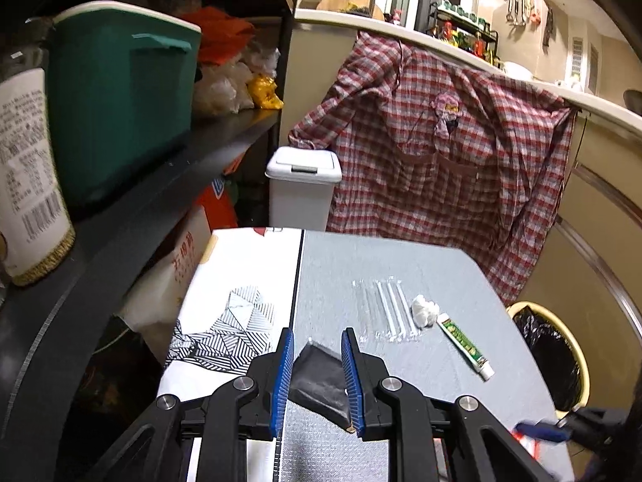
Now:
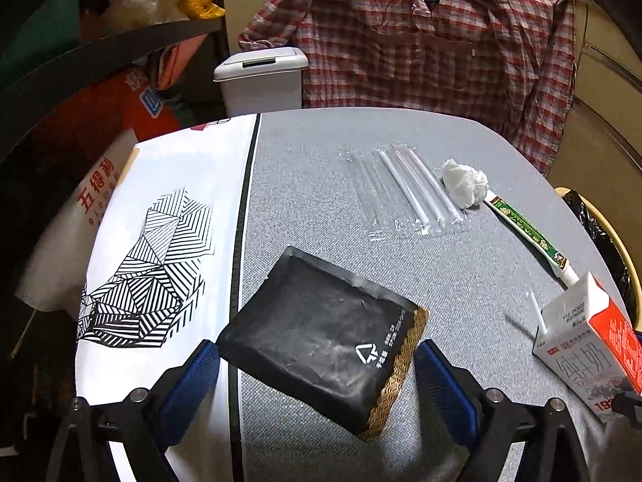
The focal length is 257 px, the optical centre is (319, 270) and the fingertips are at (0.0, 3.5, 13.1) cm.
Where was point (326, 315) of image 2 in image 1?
[329, 374]
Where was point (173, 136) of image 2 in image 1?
[241, 232]
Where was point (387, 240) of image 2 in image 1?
[369, 342]
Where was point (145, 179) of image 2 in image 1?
[224, 265]
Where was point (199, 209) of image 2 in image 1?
[266, 303]
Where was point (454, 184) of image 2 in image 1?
[416, 313]
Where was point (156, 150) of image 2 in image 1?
[230, 242]
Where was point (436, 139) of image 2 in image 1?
[418, 274]
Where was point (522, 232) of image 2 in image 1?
[457, 343]
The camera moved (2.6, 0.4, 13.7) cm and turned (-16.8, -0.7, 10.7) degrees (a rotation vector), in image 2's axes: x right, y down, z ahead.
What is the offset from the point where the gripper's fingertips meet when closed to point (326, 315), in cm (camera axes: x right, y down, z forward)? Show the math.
Same point in image 1: (329, 374)
Lens distortion: too large to triangulate
Depth by eye ≈ 12.4 cm
Right of the camera = (x − centre x) × depth ÷ focal length = (326 − 319) × 12.4 ÷ 257 = 0.3 cm
Down from the camera = (y − centre y) × depth ÷ focal length = (315 − 270) × 12.4 ÷ 257 = 2.2 cm
From the fingertips = (right, down, depth) − fingertips = (0.3, 2.2, 12.4) − (0.0, 3.5, 13.1) = (0.3, -1.3, -0.7) cm
Between the fingers? maybe
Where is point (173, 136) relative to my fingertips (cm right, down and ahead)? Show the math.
Same point in image 1: (241, 232)
Lens distortion: too large to triangulate
Depth by eye ≈ 21.7 cm
Right of the camera ≈ -15.8 cm
Down from the camera ≈ -14.5 cm
From the fingertips = (right, down, depth) − fingertips = (-15.8, -14.5, 21.7) − (0.0, 3.5, 13.1) = (-15.8, -18.0, 8.6) cm
Between the fingers? no
